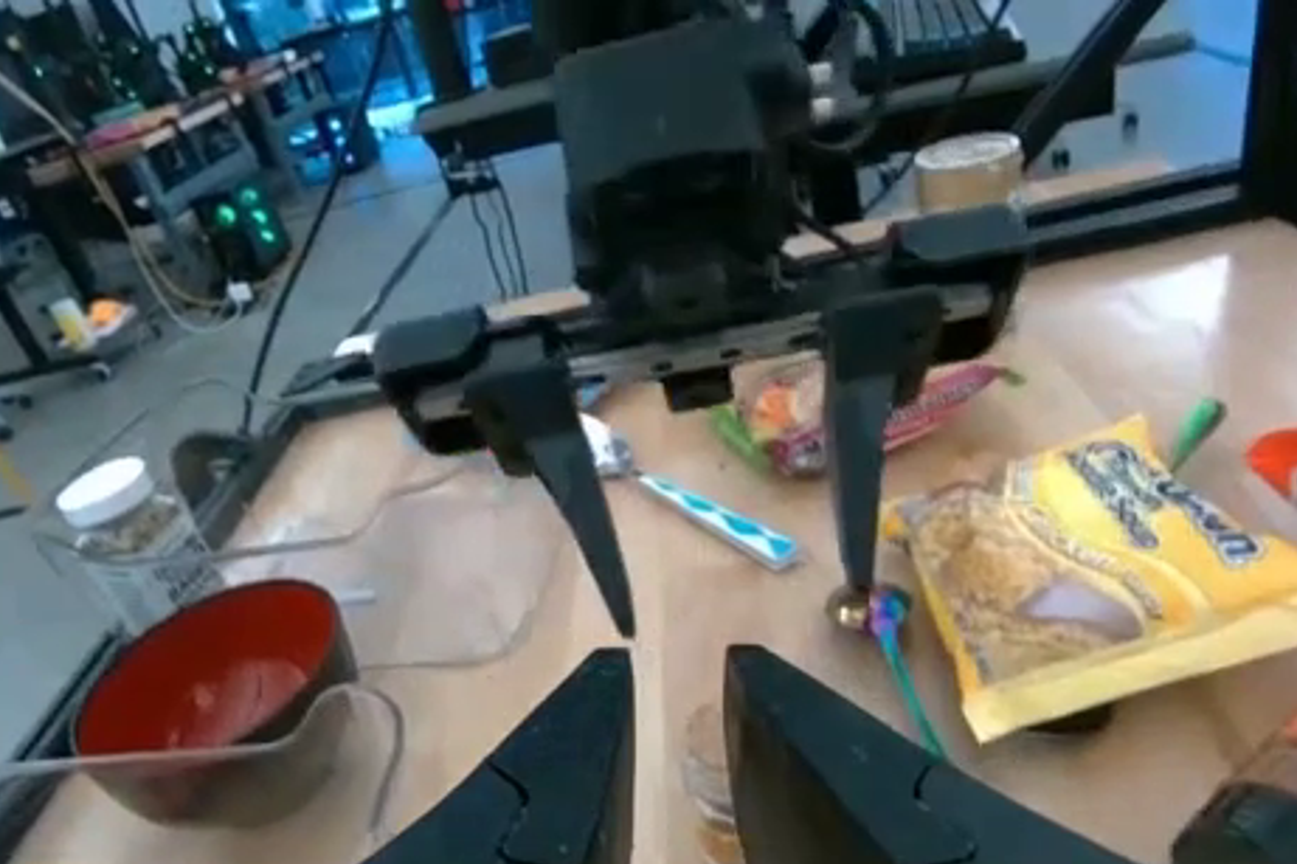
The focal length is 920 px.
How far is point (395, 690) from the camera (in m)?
0.43
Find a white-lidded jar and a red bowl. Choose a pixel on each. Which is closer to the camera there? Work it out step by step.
White-lidded jar: pixel (142, 547), depth: about 44.9 cm
Red bowl: pixel (218, 679), depth: about 40.7 cm
Comparison: 40.7 < 44.9
Closer: red bowl
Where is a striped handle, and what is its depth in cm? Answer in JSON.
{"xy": [749, 536], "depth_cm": 44.3}
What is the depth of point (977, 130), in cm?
83.2
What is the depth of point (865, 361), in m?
0.24
